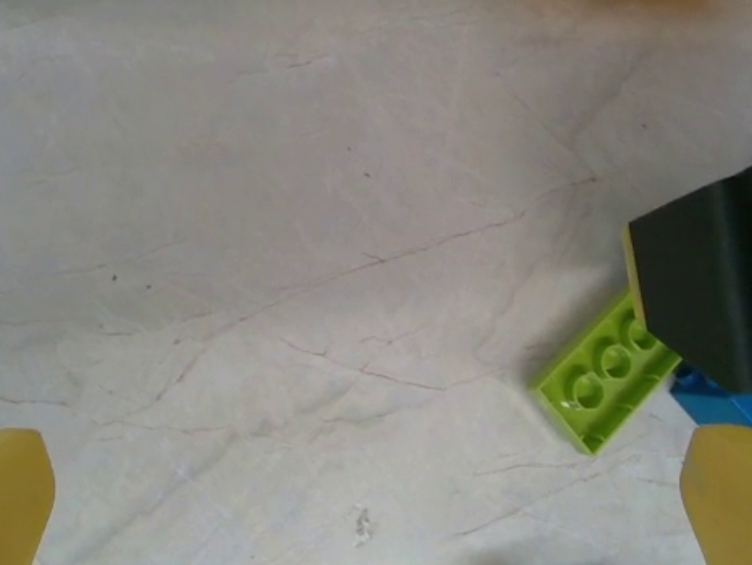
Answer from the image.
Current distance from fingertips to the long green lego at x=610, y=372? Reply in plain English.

Roughly 6.6 inches.

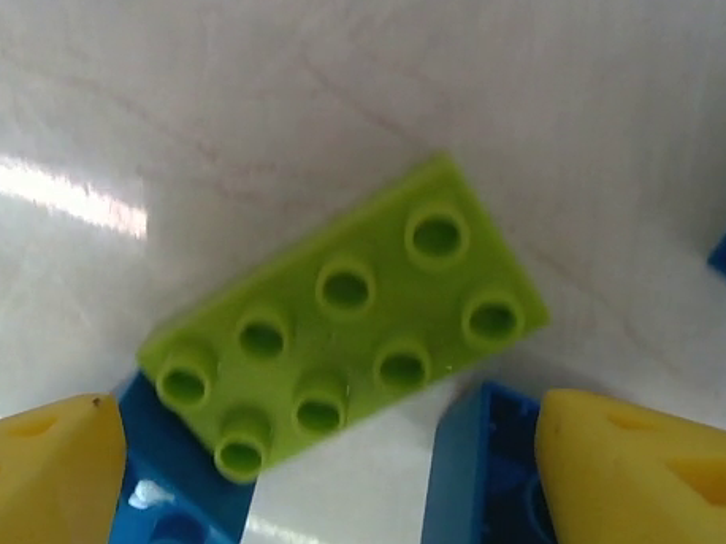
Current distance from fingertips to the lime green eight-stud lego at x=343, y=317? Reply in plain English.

Roughly 0.6 inches.

